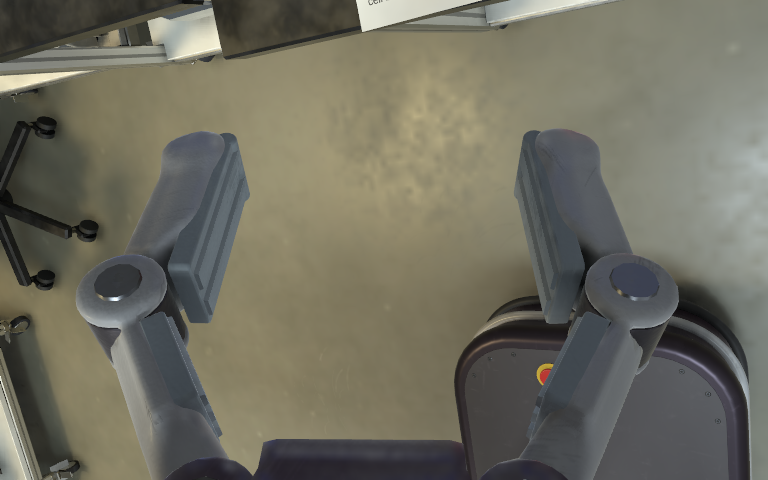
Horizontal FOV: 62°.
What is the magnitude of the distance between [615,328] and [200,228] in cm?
6.5

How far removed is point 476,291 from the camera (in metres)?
1.405

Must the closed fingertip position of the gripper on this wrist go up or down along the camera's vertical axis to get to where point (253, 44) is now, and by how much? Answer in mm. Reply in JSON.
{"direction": "up", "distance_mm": 170}

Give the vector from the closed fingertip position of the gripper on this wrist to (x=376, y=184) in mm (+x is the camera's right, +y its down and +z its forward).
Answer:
(-16, -116, 1329)

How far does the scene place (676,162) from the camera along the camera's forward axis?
3.753 ft

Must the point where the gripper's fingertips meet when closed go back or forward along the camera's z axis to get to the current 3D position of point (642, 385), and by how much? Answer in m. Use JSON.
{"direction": "forward", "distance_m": 0.889}

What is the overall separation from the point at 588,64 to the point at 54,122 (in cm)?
154.5

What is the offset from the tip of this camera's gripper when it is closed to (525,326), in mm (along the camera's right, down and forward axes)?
(248, 162, 987)

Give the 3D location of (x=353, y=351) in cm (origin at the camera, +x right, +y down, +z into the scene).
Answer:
(-7.8, 28.5, 161.7)

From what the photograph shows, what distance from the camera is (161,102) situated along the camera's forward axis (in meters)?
1.688

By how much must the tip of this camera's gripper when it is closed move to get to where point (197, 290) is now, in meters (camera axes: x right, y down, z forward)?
(-0.029, 0.019, -0.019)

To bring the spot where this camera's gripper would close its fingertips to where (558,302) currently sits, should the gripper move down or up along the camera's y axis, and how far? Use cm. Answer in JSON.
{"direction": "down", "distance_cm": 2.1}

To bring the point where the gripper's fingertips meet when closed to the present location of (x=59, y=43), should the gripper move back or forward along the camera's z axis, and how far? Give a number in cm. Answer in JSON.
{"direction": "forward", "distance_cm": 61.5}

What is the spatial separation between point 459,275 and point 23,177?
1.516 metres

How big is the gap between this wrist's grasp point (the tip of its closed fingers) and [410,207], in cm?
130.7

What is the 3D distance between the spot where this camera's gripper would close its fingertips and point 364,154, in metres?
1.335

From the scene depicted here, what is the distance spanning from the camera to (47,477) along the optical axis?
7.521 ft

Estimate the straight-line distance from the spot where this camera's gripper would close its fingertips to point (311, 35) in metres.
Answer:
0.471

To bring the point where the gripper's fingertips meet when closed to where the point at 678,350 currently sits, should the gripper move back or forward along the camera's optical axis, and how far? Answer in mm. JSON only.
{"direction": "forward", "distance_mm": 851}

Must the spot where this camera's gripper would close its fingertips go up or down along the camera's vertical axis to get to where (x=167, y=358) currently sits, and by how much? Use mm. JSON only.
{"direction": "down", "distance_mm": 27}
